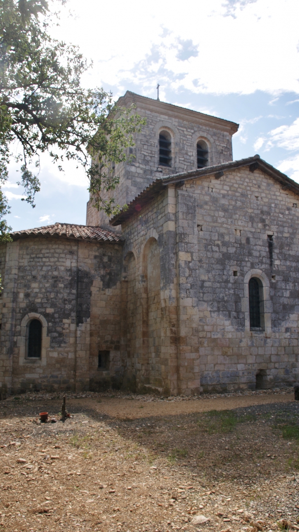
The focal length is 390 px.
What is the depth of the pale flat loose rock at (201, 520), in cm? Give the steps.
Edge pixels: (191, 520), (209, 520)
Actual span ≈ 16.2 cm
Span in pixels = 209 - 191 = 18 px
Distance from the camera = focal length × actual span / span in pixels = 390 × 16.2 / 18 = 351.0 cm
